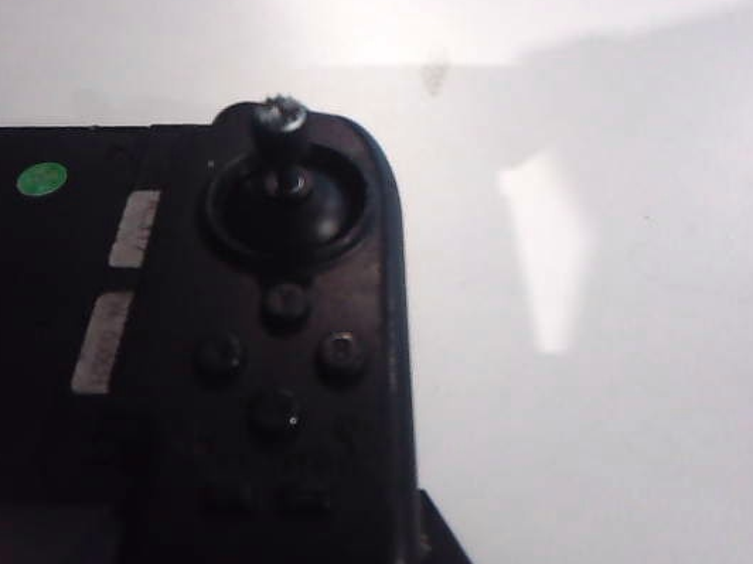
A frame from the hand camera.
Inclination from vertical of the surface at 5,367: 82 deg
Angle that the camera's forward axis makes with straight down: 29 deg
